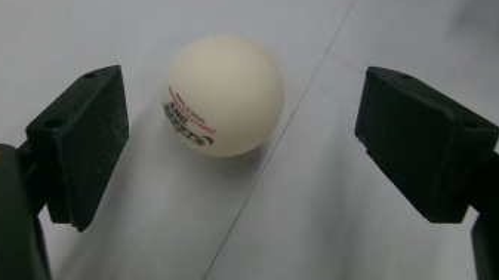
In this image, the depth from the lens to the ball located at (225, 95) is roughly 3.5 inches.
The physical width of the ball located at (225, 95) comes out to 1.4 inches.
